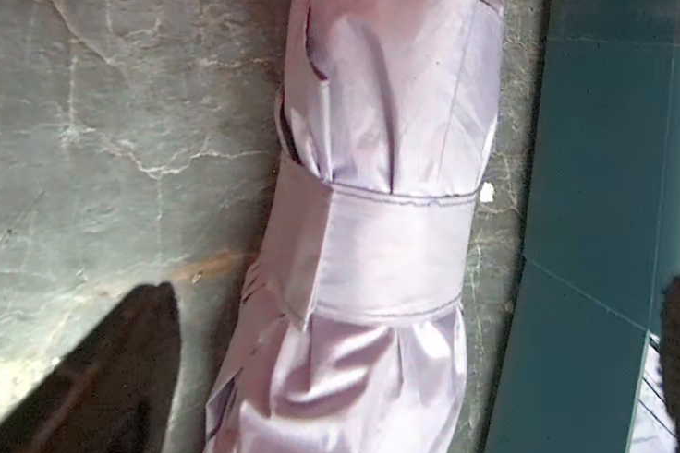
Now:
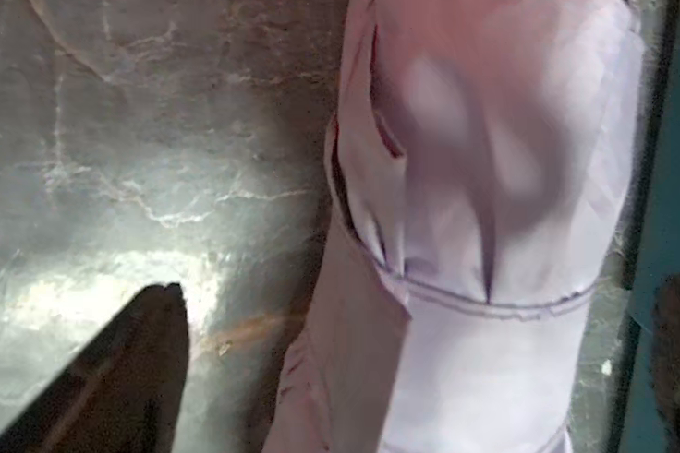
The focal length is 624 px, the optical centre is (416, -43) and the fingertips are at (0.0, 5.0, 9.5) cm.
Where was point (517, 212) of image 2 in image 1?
[410, 128]
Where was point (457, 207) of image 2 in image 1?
[368, 126]
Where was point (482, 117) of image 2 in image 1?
[383, 60]
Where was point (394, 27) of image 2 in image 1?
[321, 2]
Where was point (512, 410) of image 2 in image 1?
[411, 273]
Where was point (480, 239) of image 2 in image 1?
[385, 149]
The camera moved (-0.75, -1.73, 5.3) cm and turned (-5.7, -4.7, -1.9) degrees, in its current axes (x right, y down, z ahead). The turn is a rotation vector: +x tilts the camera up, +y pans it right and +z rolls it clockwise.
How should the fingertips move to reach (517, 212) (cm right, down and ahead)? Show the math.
In image 1: (410, 128)
Lens distortion: small
With the camera's turn undone = (410, 128) rotated by (5.7, 4.7, 1.9) degrees = (456, 64)
Parallax in y = 64 − 212 = -148 px
Pixels from centre = 64 − (-43) = 107 px
Depth = (focal length × move down − pixels from centre × move ahead) / parallax = (624 × (-1.73) − 107 × 5.3) / (-148) = (-1079.52 − 567.1) / (-148) = -1646.62 / (-148) = 11.1 cm
Right of the camera ≈ 1.8 cm
Down from the camera ≈ 4.3 cm
From the fingertips = (right, down, depth) − fingertips = (1.8, 4.3, 11.1) − (0.0, 5.0, 9.5) = (1.8, -0.7, 1.6) cm
Between the fingers? no
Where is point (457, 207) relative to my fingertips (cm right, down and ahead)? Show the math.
In image 1: (368, 126)
Lens distortion: small
With the camera's turn undone = (368, 126) rotated by (5.7, 4.7, 1.9) degrees = (415, 60)
Parallax in y = 60 − 207 = -147 px
Pixels from centre = 60 − (-43) = 103 px
Depth = (focal length × move down − pixels from centre × move ahead) / parallax = (624 × (-1.73) − 103 × 5.3) / (-147) = (-1079.52 − 545.9) / (-147) = -1625.42 / (-147) = 11.1 cm
Right of the camera ≈ 0.7 cm
Down from the camera ≈ 4.2 cm
From the fingertips = (right, down, depth) − fingertips = (0.7, 4.2, 11.1) − (0.0, 5.0, 9.5) = (0.7, -0.8, 1.6) cm
Between the fingers? no
